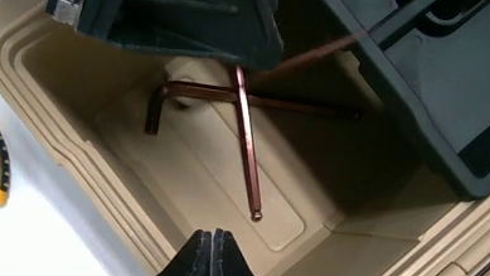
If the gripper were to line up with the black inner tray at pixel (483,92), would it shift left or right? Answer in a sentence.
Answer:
Relative to the end effector, the black inner tray at pixel (483,92) falls on the right.
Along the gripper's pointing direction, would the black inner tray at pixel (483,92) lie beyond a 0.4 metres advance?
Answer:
no
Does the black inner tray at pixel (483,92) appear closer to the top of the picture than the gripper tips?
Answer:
Yes.
